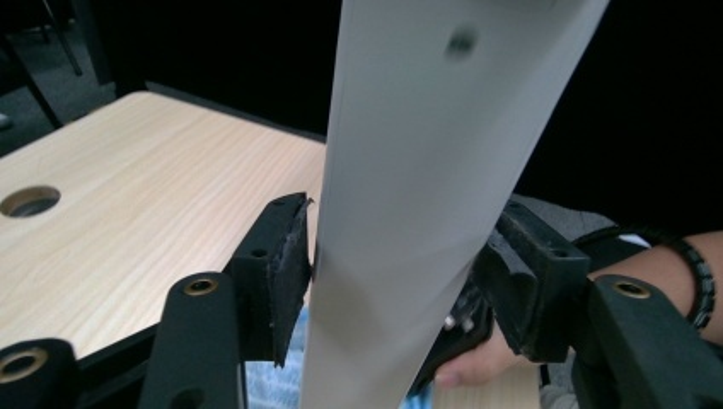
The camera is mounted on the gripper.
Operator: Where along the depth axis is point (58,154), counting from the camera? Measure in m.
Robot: 0.435 meters
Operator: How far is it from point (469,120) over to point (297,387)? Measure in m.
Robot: 0.261 meters
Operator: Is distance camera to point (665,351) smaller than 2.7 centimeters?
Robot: no
